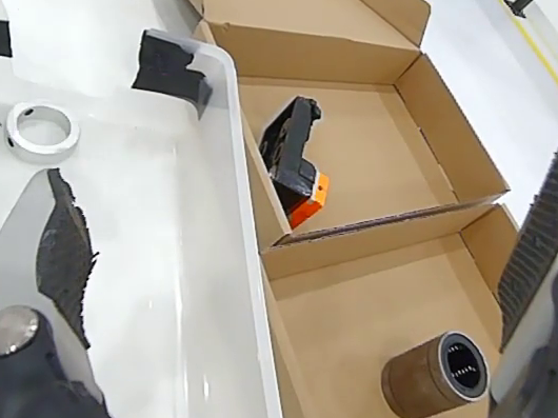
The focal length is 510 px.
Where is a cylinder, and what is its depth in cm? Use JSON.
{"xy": [442, 374], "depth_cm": 36.1}
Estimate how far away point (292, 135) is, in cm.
42.7
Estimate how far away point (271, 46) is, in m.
0.518
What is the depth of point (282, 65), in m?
0.548
